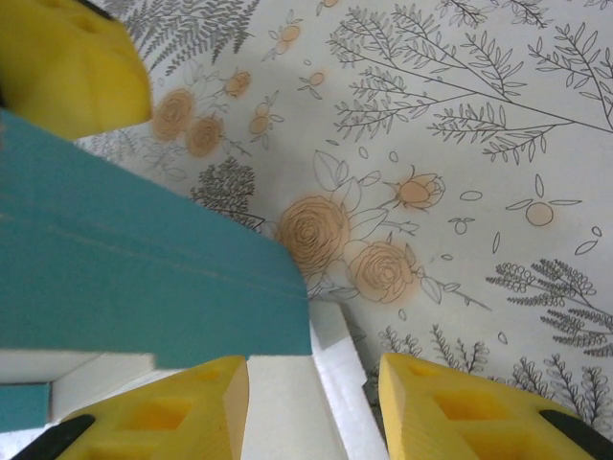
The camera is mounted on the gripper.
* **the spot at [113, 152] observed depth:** 28.3 centimetres
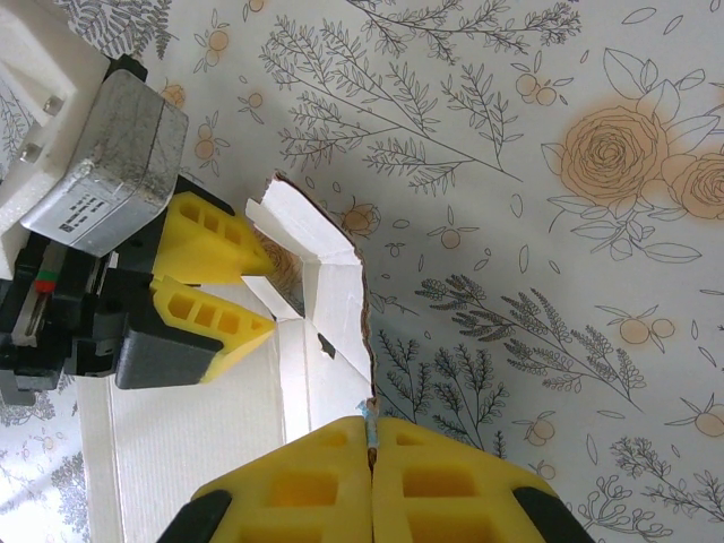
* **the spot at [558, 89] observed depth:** 19.5 centimetres
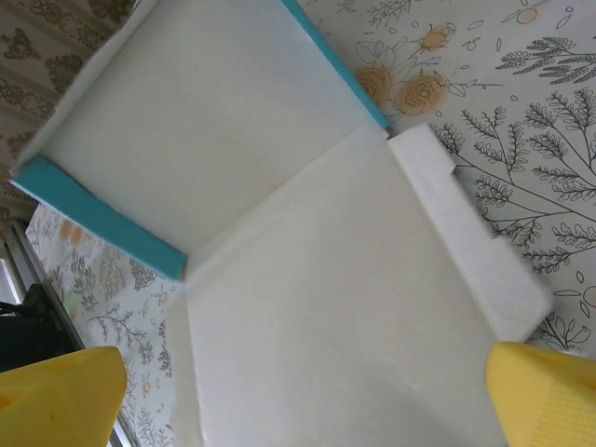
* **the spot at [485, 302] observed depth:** 16.3 centimetres
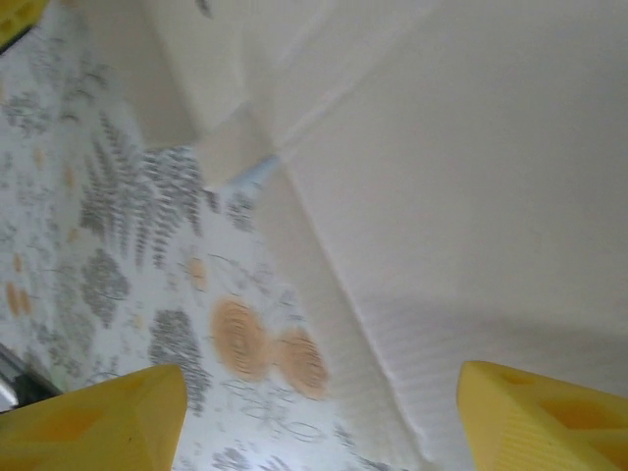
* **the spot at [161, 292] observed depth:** 22.0 centimetres
